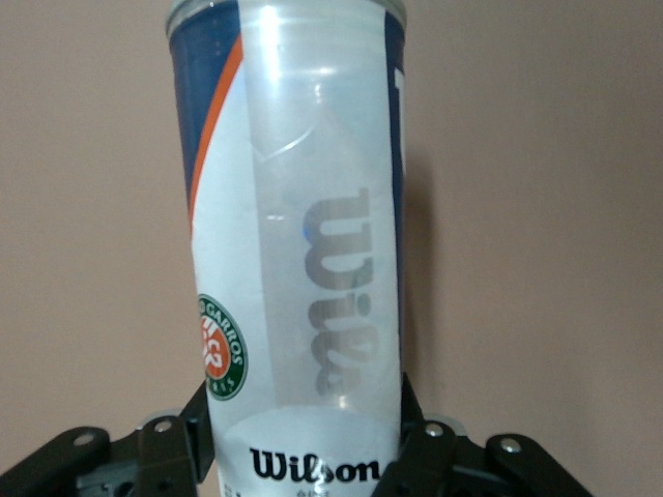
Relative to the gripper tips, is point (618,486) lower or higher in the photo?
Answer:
Lower
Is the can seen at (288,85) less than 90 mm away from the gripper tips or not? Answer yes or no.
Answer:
No
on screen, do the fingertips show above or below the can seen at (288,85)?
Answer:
Below
